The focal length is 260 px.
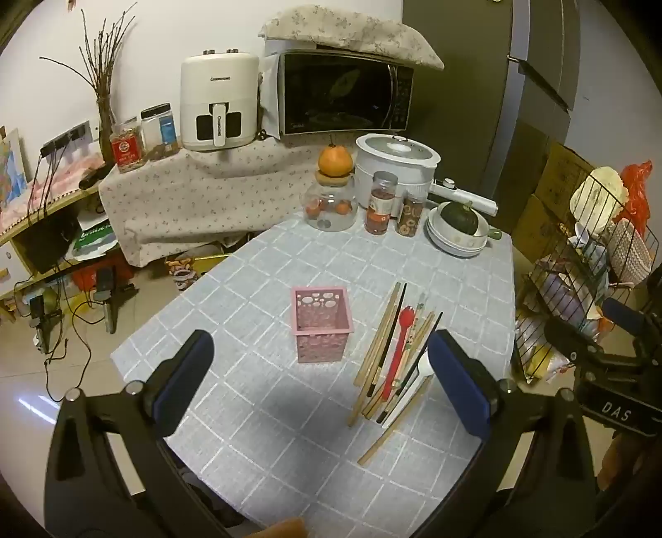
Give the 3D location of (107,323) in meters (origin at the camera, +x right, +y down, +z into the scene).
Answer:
(-0.694, 0.205, 0.596)

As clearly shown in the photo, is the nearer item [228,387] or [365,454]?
[365,454]

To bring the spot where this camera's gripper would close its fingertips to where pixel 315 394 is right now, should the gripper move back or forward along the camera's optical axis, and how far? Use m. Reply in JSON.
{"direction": "forward", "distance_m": 0.201}

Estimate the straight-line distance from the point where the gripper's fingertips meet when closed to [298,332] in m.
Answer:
0.179

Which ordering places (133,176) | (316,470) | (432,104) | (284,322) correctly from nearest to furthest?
(316,470) < (284,322) < (133,176) < (432,104)

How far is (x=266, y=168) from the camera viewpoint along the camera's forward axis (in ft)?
2.343

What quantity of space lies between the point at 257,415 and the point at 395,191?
0.548 metres

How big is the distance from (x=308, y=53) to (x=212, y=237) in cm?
60.4

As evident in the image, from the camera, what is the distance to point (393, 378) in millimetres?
339

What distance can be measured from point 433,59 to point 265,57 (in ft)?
1.747

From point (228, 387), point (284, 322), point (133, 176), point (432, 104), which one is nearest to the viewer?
point (228, 387)

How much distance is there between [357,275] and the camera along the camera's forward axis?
50.9 cm

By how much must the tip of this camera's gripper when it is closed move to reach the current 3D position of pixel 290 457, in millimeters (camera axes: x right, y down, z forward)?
(-38, 223, 128)

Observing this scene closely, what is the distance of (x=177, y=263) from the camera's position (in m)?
0.680

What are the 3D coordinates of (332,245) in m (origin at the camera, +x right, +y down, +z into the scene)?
(0.027, -0.034, 0.573)

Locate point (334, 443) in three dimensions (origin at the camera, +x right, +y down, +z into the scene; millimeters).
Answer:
(20, 245, 277)

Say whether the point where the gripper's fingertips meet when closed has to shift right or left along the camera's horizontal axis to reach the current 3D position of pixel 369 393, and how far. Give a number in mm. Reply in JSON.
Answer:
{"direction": "right", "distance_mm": 73}

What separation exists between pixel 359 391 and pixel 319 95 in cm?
69.2

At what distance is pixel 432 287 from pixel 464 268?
0.120 m

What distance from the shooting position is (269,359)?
36.9cm

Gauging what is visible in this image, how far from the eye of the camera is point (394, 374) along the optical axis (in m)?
0.343

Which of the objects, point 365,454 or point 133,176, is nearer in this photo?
point 365,454

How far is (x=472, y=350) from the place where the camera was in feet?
1.247

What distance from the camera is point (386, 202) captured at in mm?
549

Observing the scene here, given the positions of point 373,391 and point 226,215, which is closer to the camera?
point 373,391

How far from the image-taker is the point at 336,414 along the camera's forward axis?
0.308m

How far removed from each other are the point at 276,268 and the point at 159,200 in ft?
1.422
